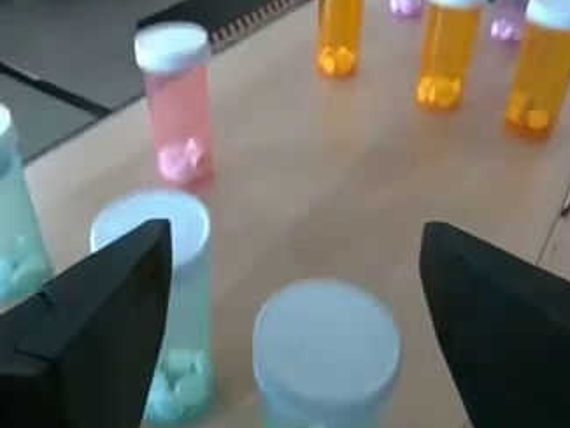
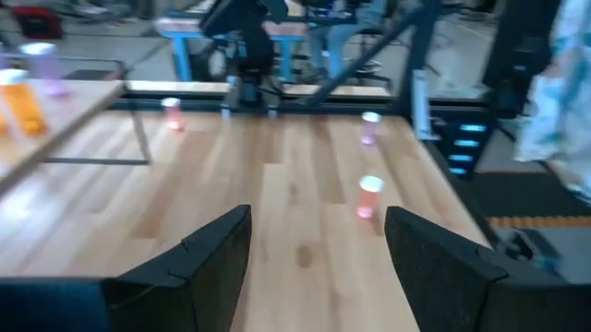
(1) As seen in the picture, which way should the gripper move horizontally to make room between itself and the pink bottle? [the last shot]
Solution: right
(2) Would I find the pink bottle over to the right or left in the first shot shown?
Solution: left
